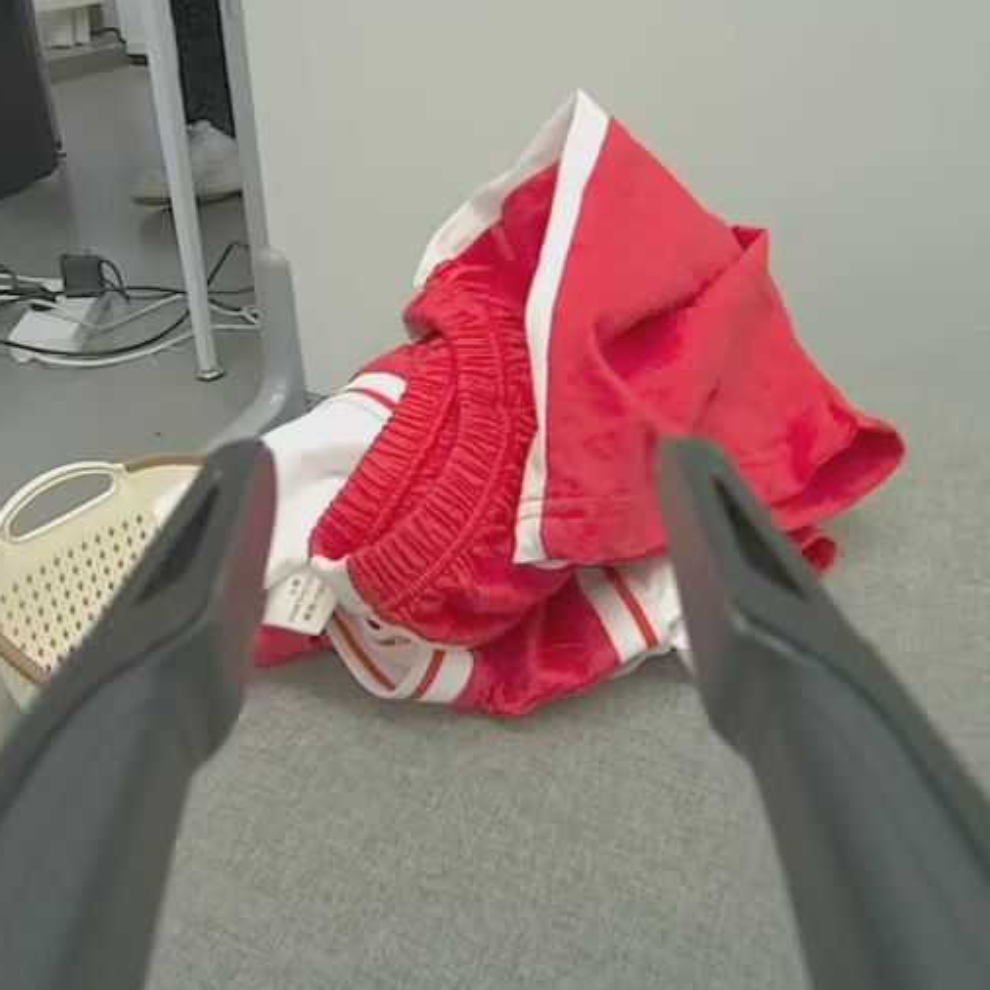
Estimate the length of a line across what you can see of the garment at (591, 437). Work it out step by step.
Actual size ≈ 18.6 cm
Opposite edges: (354, 675), (766, 263)
Apparent size = sqrt((766 - 354)^2 + (675 - 263)^2) = 583 px
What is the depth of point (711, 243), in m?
0.321
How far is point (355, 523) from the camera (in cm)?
25.8
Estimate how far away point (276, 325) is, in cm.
103.3
